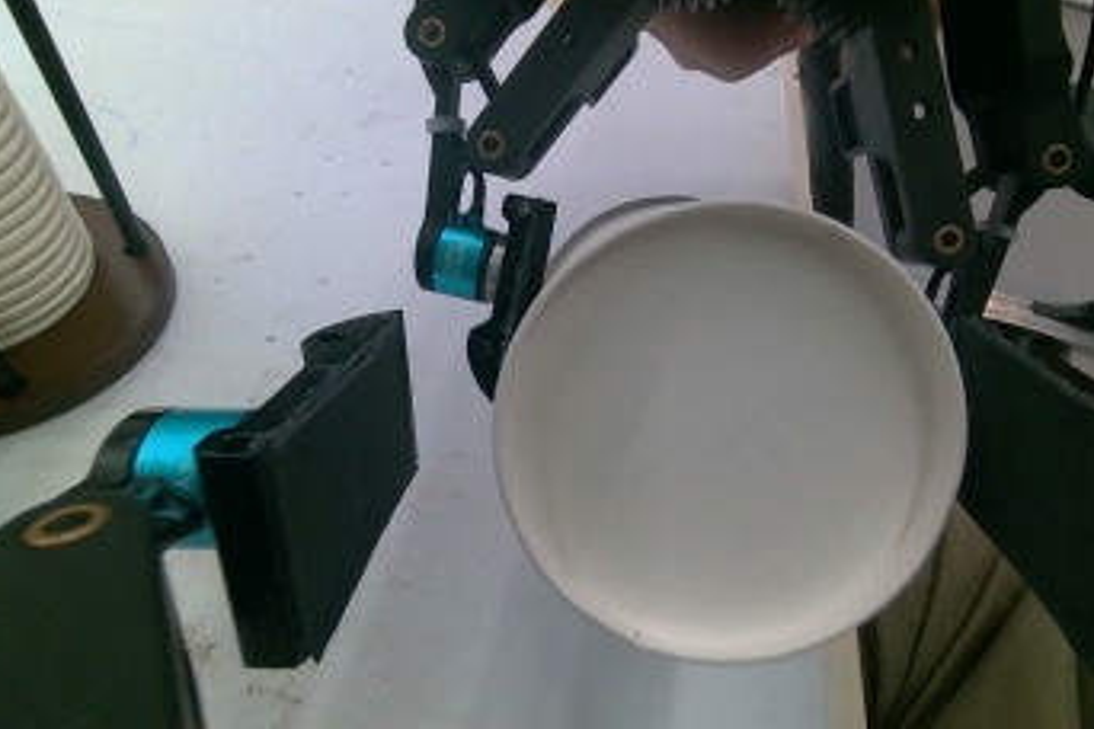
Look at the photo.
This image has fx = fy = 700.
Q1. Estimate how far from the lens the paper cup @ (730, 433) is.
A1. 0.079 meters

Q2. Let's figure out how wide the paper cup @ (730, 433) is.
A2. 0.053 meters

